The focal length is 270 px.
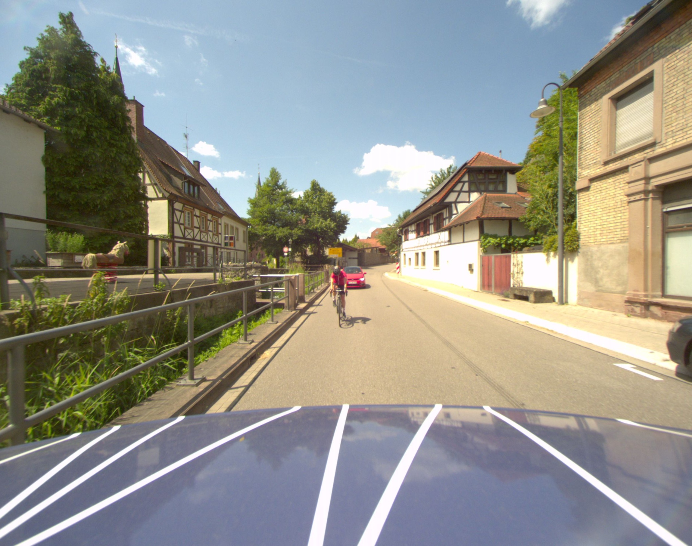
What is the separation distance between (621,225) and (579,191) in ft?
5.65

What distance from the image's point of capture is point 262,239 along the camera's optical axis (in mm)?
37584

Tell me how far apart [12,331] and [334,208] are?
1702 inches

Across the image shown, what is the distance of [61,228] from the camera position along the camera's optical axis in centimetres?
1278

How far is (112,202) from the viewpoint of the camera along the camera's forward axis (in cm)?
1466

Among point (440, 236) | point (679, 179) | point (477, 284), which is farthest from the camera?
point (440, 236)

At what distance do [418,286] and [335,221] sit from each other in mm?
29406

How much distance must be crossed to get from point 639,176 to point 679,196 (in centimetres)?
87

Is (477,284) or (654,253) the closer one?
(654,253)

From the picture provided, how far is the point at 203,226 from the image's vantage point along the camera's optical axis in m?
24.4

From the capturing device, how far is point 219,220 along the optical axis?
26957 mm

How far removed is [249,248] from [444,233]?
1070 inches

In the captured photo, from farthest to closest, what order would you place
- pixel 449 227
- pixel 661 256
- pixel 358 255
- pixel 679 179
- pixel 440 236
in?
pixel 358 255, pixel 440 236, pixel 449 227, pixel 661 256, pixel 679 179

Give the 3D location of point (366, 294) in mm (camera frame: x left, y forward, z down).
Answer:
(-1110, 14985, 1194)

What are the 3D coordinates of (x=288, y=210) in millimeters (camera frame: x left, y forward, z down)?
(8813, 42166, -9655)

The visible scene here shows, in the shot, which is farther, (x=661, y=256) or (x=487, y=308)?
(x=487, y=308)

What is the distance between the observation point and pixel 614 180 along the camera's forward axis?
737 cm

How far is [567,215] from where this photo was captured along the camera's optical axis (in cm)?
1015

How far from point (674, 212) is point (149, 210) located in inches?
998

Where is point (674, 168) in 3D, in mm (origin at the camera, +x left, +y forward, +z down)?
(-7304, 6033, -2326)

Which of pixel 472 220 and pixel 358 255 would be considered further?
pixel 358 255

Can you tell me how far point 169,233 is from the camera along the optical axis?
19463 millimetres

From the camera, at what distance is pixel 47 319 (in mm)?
2540
